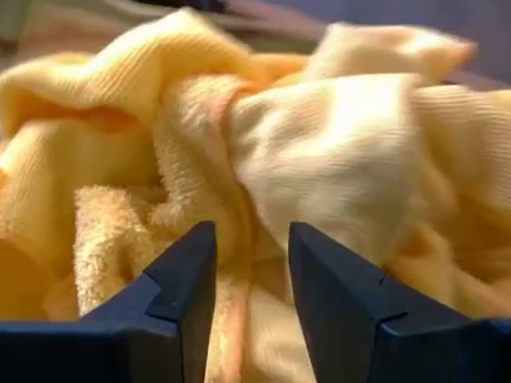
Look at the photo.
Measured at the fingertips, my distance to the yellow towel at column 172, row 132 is 6 centimeters.
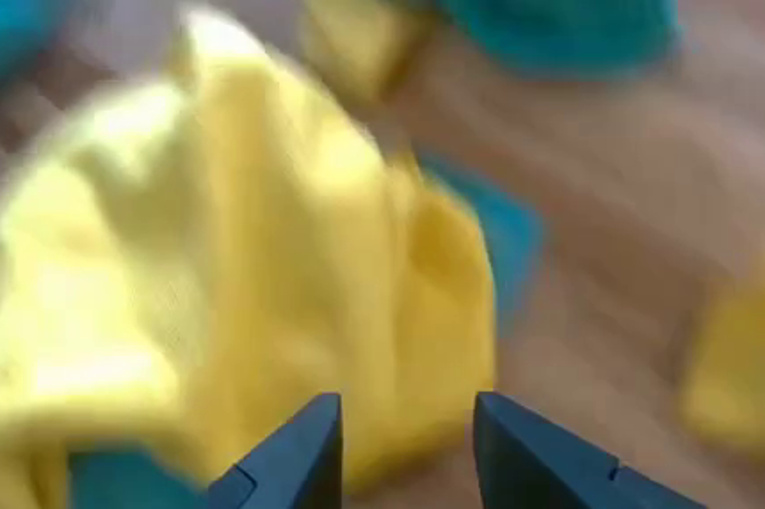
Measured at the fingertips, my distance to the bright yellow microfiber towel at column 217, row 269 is 11 centimeters.
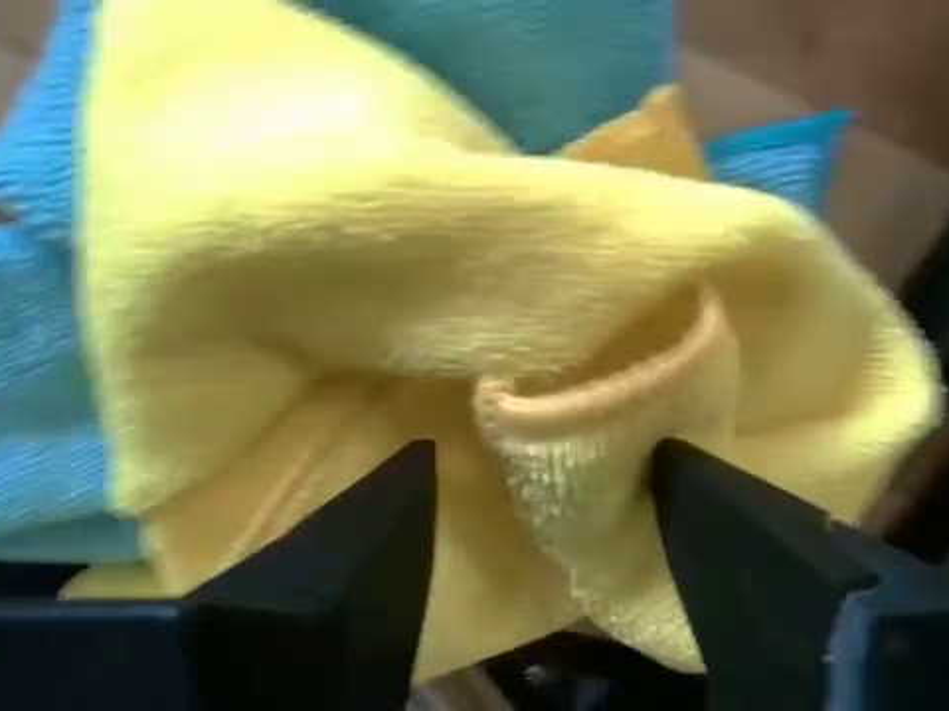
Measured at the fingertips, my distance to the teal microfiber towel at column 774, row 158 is 9 centimeters.
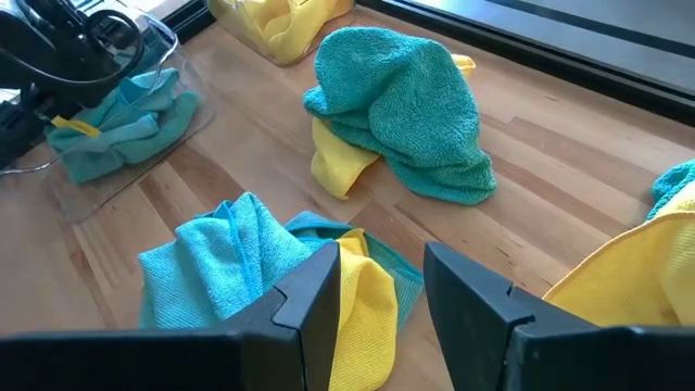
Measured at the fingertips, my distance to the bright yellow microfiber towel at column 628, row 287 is 21 centimeters.
